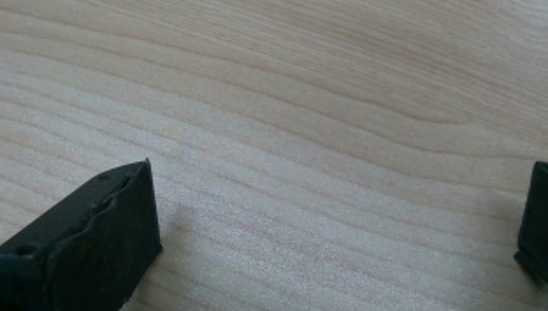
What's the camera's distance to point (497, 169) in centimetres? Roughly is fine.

10cm.

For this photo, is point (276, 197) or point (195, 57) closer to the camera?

Point (276, 197).

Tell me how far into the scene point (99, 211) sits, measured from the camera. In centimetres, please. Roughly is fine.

7cm.

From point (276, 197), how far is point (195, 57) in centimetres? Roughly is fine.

6cm.

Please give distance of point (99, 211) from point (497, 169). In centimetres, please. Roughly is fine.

10cm.

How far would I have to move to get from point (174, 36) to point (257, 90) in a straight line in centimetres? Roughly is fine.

4cm.

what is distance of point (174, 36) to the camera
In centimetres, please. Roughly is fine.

13cm.

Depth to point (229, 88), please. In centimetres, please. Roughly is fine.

12cm.

